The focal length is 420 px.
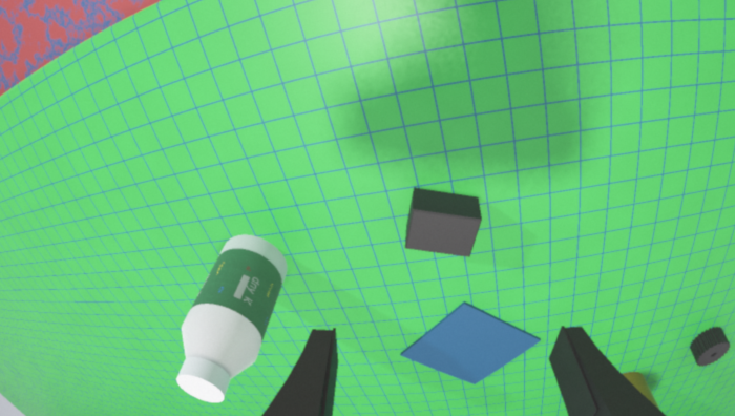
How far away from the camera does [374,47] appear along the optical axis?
0.209 meters

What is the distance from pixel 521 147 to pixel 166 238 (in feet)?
0.886

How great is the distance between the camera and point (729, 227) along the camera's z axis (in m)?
0.241

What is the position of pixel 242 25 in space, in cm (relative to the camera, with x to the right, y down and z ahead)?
(-7.0, -9.9, 20.9)

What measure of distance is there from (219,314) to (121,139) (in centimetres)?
14.3

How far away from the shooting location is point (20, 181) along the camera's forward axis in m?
0.303

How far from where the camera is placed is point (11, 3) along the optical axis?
796 millimetres

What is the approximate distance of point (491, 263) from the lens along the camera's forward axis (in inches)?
11.21

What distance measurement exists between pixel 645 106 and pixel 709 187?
0.301 ft

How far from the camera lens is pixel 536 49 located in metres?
0.197

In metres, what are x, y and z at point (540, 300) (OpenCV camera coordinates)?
(0.133, 0.073, 0.302)

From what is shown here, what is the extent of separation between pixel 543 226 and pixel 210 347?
0.728 ft

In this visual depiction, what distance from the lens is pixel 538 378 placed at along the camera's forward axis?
36.7cm

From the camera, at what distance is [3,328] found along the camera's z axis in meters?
0.513
